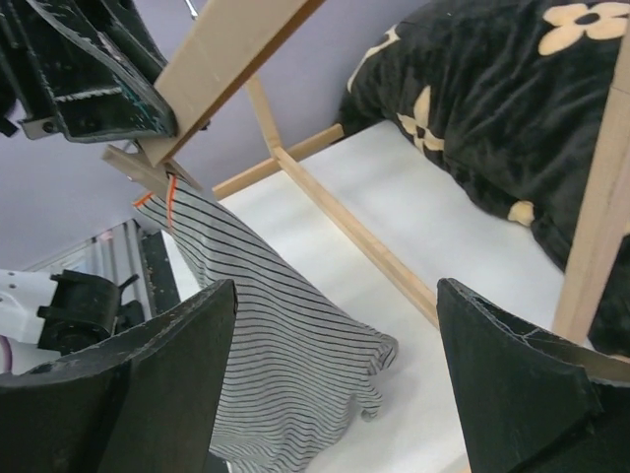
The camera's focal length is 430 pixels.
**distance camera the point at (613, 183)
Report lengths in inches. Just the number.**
6.7

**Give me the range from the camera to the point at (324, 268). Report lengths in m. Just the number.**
0.602

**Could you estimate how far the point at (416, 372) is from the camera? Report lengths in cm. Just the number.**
46.3

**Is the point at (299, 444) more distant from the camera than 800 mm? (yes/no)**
no

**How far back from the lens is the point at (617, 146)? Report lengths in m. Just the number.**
0.161

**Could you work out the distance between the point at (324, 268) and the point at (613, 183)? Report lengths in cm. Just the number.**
45.0

